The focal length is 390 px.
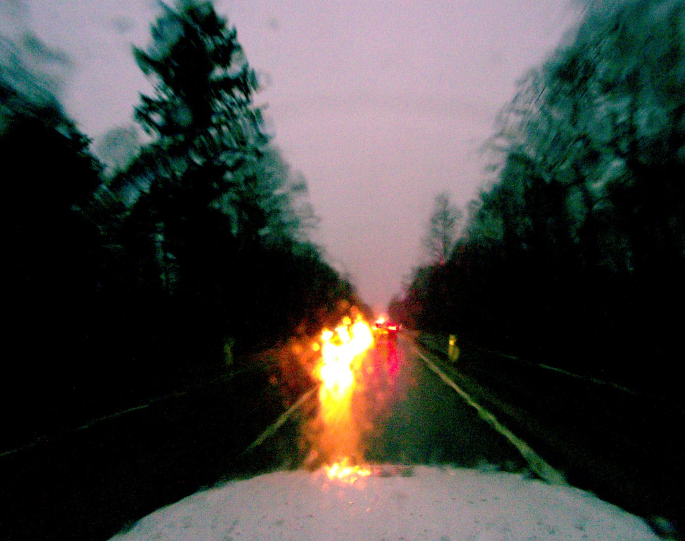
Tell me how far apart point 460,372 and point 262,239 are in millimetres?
26178

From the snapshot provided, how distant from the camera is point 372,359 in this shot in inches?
967

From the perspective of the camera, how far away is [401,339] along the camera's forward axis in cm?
2452

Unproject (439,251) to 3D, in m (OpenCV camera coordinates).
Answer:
(13.56, -2.56, 54.21)

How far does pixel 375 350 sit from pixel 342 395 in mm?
17279

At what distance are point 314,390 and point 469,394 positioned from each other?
3293 millimetres

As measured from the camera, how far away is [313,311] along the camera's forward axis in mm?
62159

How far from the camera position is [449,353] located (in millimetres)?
14760

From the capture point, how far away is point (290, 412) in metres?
6.48

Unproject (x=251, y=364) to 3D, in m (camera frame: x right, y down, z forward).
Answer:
(-3.76, 3.85, 16.16)

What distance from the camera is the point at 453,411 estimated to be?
620cm

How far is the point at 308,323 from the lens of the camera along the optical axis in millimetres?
61963

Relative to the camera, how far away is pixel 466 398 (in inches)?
294

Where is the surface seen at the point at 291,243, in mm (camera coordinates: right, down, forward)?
(-4268, -2215, 34238)

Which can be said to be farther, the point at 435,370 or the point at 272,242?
the point at 272,242

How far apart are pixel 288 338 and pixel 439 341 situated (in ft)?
94.5

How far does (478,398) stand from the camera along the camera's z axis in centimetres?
705

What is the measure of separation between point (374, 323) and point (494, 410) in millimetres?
18746

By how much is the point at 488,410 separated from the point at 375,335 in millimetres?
18694
